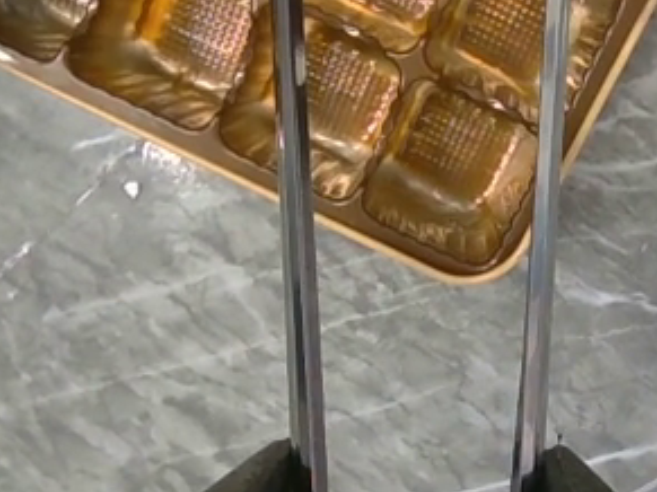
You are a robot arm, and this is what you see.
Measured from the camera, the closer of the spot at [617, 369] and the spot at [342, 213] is the spot at [342, 213].
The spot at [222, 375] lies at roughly 32.6 cm from the camera.
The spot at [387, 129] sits 28.7 cm from the camera.
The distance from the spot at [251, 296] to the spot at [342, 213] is 7.8 cm.
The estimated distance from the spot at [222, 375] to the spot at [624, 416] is 14.5 cm.
